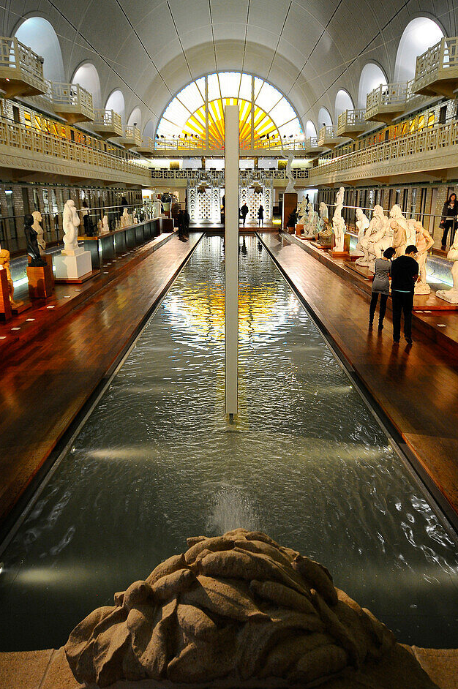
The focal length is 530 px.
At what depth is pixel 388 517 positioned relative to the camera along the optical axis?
3.91 metres

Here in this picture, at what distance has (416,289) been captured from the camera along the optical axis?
1087 centimetres

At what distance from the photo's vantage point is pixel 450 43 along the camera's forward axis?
60.9ft

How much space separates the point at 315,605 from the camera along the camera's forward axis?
203 centimetres

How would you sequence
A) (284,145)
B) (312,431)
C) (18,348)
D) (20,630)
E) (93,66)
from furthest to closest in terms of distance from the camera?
(284,145)
(93,66)
(18,348)
(312,431)
(20,630)

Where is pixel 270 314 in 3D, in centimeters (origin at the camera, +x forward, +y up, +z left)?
(1084, 60, -84)

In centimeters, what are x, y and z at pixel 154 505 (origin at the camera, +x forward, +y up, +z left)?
(405, -123, 57)

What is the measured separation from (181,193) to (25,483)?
44079 mm

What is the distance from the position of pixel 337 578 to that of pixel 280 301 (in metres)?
9.32

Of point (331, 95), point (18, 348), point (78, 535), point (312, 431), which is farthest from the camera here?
point (331, 95)

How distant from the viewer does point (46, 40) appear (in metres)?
24.7

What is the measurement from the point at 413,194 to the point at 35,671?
2467 cm

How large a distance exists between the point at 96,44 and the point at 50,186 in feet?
32.0

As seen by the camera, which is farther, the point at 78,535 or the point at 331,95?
the point at 331,95

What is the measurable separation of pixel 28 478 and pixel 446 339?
6.25 meters

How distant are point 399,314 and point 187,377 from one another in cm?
348

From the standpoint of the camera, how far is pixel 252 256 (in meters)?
20.9

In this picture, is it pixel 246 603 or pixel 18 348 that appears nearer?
pixel 246 603

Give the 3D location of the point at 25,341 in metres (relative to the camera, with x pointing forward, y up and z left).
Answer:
(8.35, 0.05, 3.21)

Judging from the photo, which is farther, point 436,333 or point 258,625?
point 436,333

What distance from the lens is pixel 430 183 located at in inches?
836

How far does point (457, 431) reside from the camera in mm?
5083

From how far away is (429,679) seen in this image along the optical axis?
2.08m
